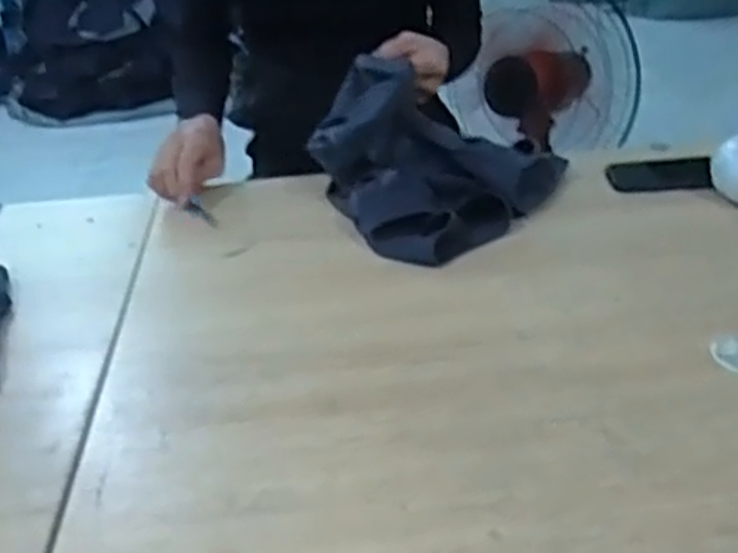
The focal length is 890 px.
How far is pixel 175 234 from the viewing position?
1.085 m

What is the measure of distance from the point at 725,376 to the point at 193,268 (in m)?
0.569

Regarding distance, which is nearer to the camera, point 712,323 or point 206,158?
point 712,323

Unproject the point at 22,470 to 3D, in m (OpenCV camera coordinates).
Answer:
(-0.286, 0.161, 0.738)

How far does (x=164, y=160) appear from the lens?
3.713 feet

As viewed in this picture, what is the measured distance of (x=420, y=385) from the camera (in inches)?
31.36

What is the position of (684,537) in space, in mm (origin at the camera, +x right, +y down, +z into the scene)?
(223, 185, 633)

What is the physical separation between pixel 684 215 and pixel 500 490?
501 mm

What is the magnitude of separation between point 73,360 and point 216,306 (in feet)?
0.512

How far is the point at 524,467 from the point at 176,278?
473 millimetres

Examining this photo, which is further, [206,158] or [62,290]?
[206,158]

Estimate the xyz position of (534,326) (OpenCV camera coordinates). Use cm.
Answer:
(15.7, 4.7, 84.5)

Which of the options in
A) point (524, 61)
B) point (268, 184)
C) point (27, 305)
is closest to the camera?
point (27, 305)

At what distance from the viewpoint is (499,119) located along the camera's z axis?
1766 millimetres

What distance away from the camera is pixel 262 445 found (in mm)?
752

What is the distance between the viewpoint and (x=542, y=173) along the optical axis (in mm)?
1113

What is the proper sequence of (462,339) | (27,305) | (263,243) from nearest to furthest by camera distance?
(462,339) → (27,305) → (263,243)

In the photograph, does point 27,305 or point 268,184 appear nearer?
point 27,305

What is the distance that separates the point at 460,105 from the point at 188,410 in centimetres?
111.9

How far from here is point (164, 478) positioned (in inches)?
28.66

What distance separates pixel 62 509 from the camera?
27.56 inches

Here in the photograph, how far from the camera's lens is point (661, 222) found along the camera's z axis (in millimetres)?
1009

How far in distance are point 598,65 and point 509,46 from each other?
210 mm
